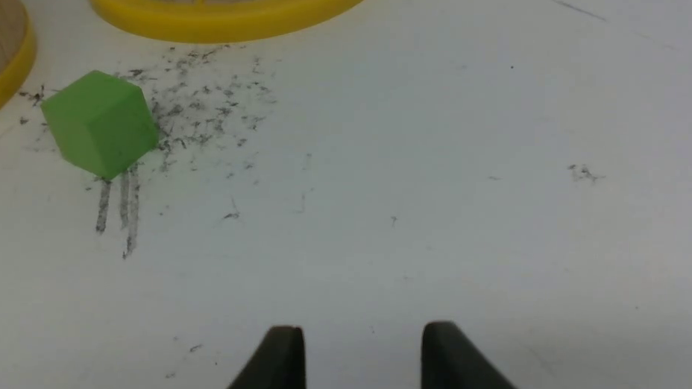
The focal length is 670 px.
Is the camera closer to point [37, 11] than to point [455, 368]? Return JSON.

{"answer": false}

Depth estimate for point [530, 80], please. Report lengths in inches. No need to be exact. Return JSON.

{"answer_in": 14}

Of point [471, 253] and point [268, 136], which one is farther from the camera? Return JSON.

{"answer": "point [268, 136]"}

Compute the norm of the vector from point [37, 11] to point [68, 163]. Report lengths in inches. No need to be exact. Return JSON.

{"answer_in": 7}

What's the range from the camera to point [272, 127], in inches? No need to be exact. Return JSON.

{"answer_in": 14}

